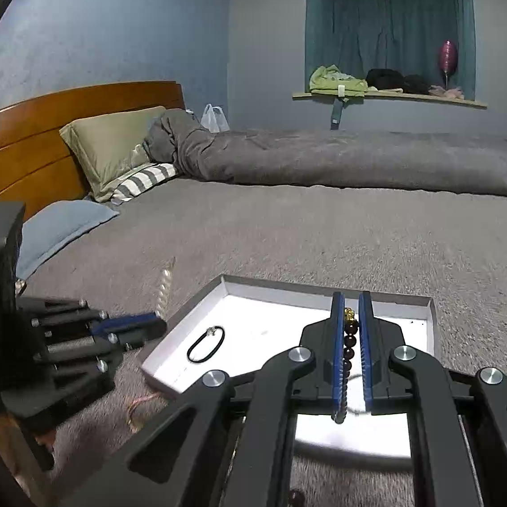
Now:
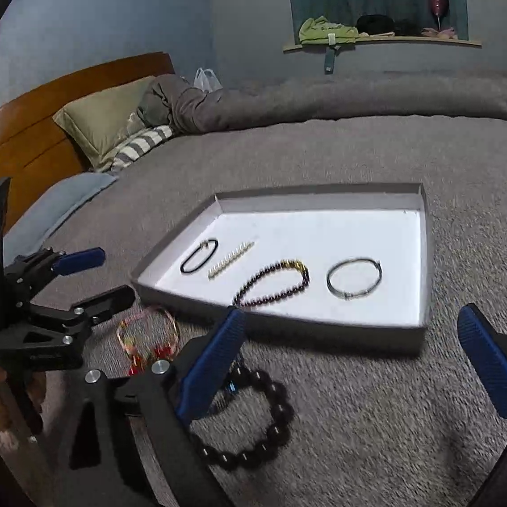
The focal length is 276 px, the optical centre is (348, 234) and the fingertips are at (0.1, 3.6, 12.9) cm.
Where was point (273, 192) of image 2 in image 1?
[283, 286]
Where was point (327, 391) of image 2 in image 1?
[341, 499]
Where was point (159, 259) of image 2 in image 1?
[165, 340]
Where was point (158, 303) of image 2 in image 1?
[165, 392]
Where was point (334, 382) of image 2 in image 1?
[347, 491]
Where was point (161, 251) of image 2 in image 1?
[168, 333]
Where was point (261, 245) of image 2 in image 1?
[269, 342]
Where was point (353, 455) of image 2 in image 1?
out of view
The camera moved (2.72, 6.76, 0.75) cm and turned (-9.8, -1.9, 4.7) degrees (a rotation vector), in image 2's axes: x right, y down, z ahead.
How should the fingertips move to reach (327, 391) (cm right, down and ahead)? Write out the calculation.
Match in image 1: (341, 499)
Lens distortion: too large to triangulate
Depth by eye ≈ 15.3 cm
Right of the camera ≈ -1.3 cm
Down from the camera ≈ 9.9 cm
From the fingertips = (right, down, depth) − fingertips = (-1.3, 9.9, 15.3) − (0.1, 3.6, 12.9) = (-1.4, 6.3, 2.4) cm
Would closing now pinch that exact spot? no
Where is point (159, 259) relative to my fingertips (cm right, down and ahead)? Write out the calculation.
Match in image 1: (165, 340)
Lens distortion: too large to triangulate
Depth by eye ≈ 26.9 cm
Right of the camera ≈ -22.4 cm
Down from the camera ≈ 3.0 cm
From the fingertips = (right, down, depth) − fingertips = (-22.4, 3.0, 26.9) − (0.1, 3.6, 12.9) = (-22.5, -0.6, 14.0) cm
Would closing now pinch that exact spot? no
